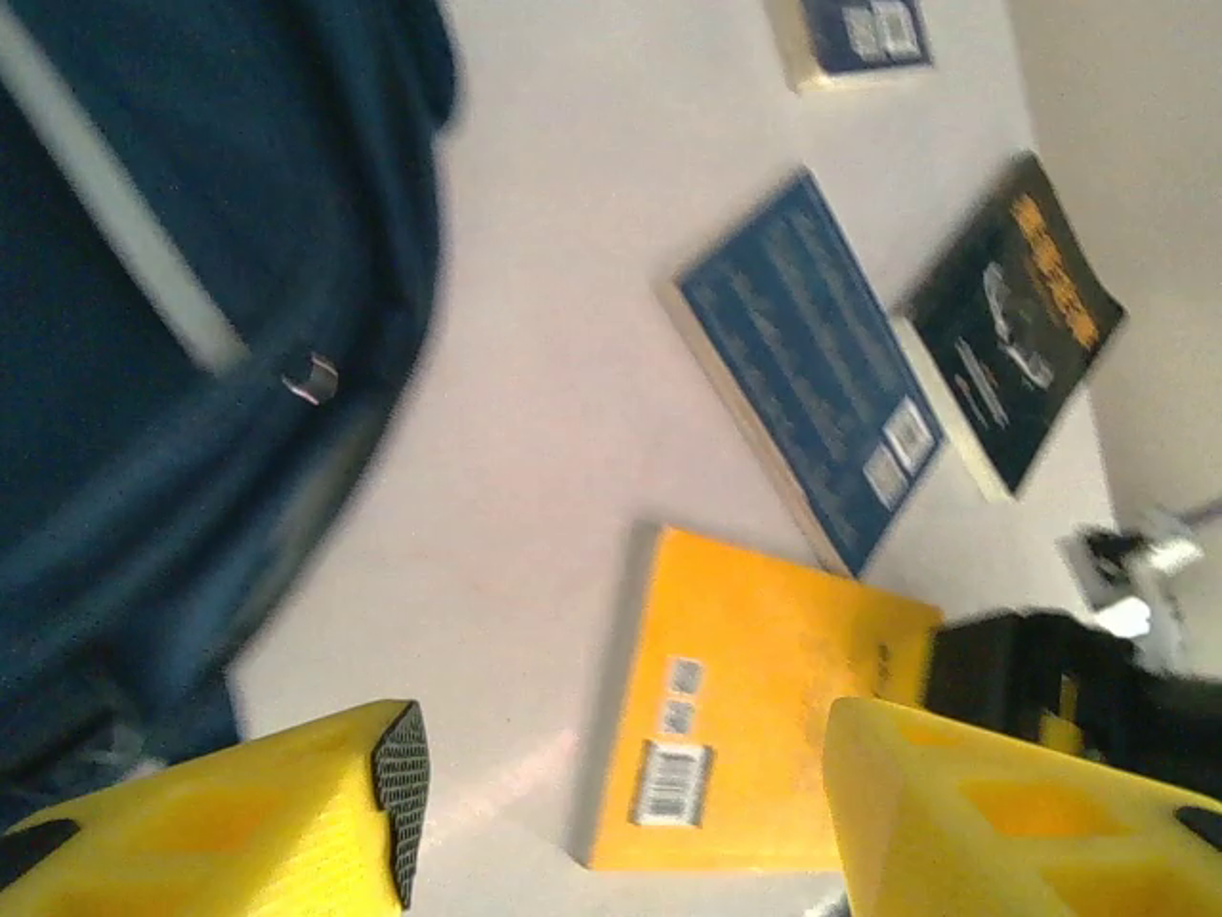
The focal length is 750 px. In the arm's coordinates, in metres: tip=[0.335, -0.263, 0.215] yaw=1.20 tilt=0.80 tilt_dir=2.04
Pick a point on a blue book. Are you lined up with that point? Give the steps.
Blue book: pixel (783, 319)
Where the gripper would land, going straight down: (300, 619)
Offset right in the picture ≈ 0.222 m
Offset up in the picture ≈ 0.133 m
Picture right, in the arm's axes = (cos(yaw), sin(yaw)) = (cos(1.20), sin(1.20)) = (0.362, 0.932)
Picture up, in the arm's axes = (-sin(yaw), cos(yaw)) = (-0.932, 0.362)
Move = offset right × picture right + offset up × picture up = 0.222 × (0.362, 0.932) + 0.133 × (-0.932, 0.362) = (-0.044, 0.255) m
New position = tip + move = (0.335, -0.263) + (-0.044, 0.255) = (0.291, -0.008) m
Distance to move = √((-0.044)² + 0.255²) = 0.259 m
Lined up (within 0.02 m)? 0.259 ≥ 0.02, so no
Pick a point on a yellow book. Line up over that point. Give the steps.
Yellow book: pixel (753, 639)
Where the gripper would land, going straight down: (300, 619)
Offset right in the picture ≈ 0.195 m
Offset up in the picture ≈ -0.021 m
Picture right, in the arm's axes = (cos(yaw), sin(yaw)) = (cos(1.20), sin(1.20)) = (0.362, 0.932)
Picture up, in the arm's axes = (-sin(yaw), cos(yaw)) = (-0.932, 0.362)
Move = offset right × picture right + offset up × picture up = 0.195 × (0.362, 0.932) + (-0.021) × (-0.932, 0.362) = (0.090, 0.174) m
New position = tip + move = (0.335, -0.263) + (0.090, 0.174) = (0.425, -0.089) m
Distance to move = √(0.090² + 0.174²) = 0.196 m
Lined up before the move (within 0.02 m)? 0.196 ≥ 0.02, so no
